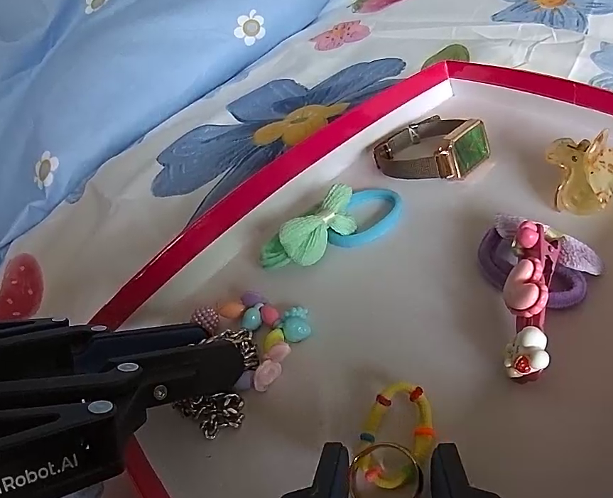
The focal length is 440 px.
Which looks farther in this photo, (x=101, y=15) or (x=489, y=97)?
(x=101, y=15)

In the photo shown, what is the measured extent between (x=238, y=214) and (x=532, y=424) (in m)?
0.175

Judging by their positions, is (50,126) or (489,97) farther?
(50,126)

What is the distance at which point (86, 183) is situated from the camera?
453 millimetres

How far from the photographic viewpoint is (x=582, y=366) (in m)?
0.118

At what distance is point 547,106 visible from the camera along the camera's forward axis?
23.1cm

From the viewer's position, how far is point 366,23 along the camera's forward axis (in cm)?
52.1

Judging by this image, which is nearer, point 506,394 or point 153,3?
point 506,394

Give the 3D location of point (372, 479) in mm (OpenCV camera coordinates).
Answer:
(18, 68, 116)

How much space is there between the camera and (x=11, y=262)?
37.3cm

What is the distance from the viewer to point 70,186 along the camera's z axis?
1.537ft

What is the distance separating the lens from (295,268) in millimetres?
206

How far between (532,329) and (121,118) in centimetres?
52.3

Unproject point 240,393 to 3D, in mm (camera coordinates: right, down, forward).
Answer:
(-27, 55, 164)

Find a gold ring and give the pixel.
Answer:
(386, 484)

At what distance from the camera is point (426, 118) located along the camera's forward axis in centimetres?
27.3

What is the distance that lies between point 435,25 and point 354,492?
495 mm

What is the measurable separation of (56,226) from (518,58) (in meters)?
0.484
